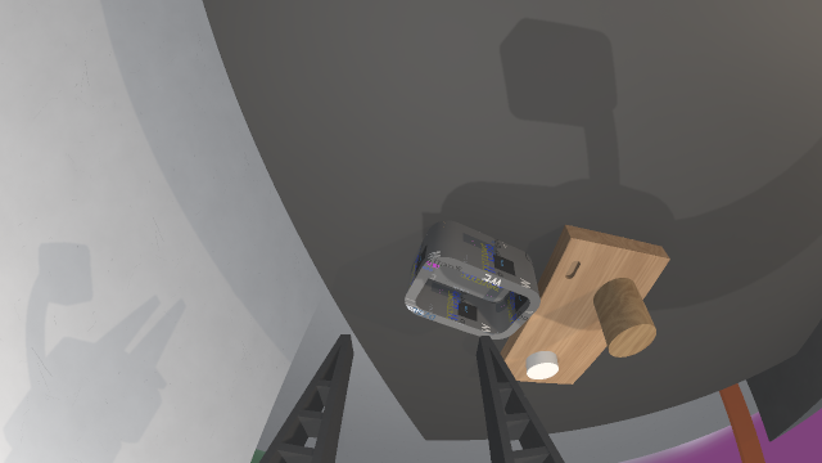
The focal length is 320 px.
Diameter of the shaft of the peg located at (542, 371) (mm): 27mm
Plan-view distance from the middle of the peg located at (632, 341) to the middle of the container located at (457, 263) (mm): 106mm
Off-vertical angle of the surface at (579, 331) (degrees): 90°
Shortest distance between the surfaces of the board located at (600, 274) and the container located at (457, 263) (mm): 10mm
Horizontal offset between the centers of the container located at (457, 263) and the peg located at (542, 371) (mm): 113mm
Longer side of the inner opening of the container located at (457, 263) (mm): 63mm
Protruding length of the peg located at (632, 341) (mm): 41mm
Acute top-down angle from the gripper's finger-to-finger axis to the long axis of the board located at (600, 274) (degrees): 83°
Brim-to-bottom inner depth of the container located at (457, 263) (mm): 29mm
